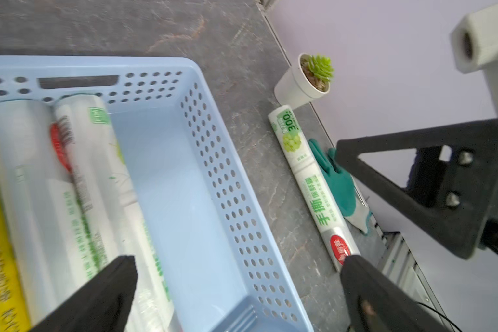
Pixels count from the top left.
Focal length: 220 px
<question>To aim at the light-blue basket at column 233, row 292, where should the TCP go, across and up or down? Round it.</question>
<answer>It needs 0 cm to the left and 20 cm down.</answer>
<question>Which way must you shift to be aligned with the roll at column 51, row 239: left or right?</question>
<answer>Left, no doubt.</answer>
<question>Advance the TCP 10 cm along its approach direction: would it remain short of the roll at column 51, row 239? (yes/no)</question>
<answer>no</answer>
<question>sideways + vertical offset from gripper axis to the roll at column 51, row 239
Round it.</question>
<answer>Aligning the claw with the roll at column 51, row 239 in gripper coordinates takes 15 cm to the left and 6 cm down.</answer>
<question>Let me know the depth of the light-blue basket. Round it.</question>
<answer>It's 28 cm away.</answer>
